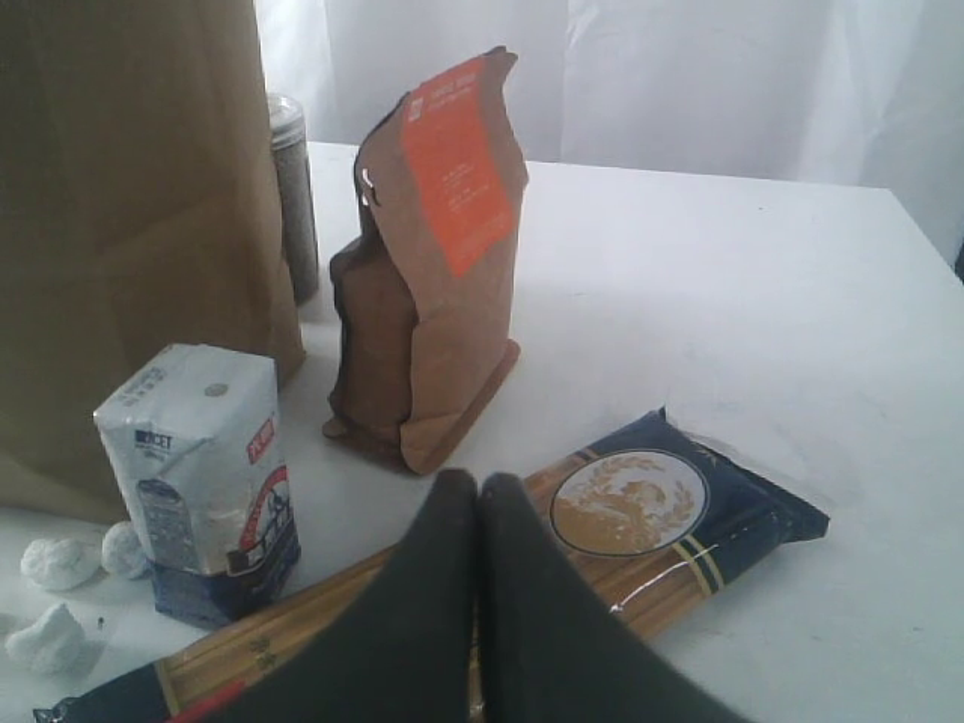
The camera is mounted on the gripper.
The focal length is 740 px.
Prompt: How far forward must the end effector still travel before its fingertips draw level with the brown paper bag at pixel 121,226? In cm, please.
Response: 18

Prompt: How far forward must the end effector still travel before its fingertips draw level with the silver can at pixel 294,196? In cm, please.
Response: 37

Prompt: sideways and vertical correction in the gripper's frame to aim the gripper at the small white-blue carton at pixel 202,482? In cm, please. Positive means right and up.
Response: (-9, -6)

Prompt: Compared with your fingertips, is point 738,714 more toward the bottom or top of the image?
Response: bottom

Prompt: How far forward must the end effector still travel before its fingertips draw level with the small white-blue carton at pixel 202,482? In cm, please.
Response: 11

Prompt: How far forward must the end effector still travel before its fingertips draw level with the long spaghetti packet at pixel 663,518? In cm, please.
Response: 16

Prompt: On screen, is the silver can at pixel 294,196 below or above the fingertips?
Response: above

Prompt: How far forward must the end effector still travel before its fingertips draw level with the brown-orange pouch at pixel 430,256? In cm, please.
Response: 21

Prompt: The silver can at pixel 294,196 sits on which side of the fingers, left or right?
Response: left

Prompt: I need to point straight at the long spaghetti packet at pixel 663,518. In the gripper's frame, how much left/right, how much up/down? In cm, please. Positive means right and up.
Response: (8, -11)

